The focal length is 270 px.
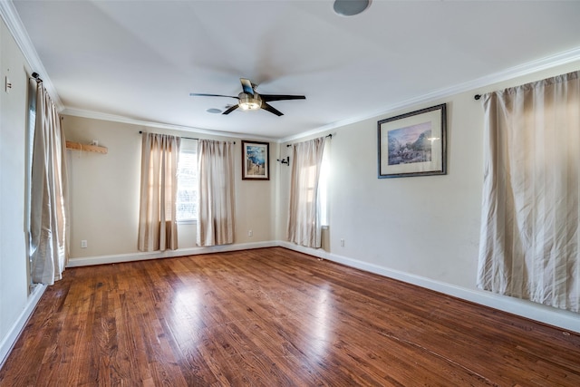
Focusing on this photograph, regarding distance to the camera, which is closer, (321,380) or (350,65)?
(321,380)

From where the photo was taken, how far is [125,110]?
14.4 feet

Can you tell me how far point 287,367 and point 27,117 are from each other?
3.27 metres

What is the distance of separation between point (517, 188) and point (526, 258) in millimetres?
709

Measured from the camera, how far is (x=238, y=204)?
6.14m

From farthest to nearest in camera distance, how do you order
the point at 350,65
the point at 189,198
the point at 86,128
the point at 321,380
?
the point at 189,198
the point at 86,128
the point at 350,65
the point at 321,380

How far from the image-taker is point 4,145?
2039 mm

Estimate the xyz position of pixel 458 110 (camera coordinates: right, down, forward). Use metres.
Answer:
(2.05, -1.02, 3.33)

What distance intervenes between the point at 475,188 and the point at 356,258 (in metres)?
2.11

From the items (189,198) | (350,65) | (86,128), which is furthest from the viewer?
(189,198)

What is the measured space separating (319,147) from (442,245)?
9.08 feet

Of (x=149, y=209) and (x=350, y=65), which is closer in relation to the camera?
(x=350, y=65)

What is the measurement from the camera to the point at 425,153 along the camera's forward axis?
3.64m

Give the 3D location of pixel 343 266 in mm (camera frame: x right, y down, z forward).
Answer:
(940, 1264, 4754)

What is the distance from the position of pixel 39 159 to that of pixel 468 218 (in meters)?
4.66

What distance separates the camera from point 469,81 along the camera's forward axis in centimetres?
315

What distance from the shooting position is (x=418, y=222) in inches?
147

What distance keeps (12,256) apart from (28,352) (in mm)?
757

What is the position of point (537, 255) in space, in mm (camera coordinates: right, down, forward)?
(2394, 595, 2633)

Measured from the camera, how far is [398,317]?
2.76 metres

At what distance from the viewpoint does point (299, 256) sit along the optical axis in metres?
5.48

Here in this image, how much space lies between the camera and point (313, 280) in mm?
3959

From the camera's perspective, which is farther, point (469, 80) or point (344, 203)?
point (344, 203)
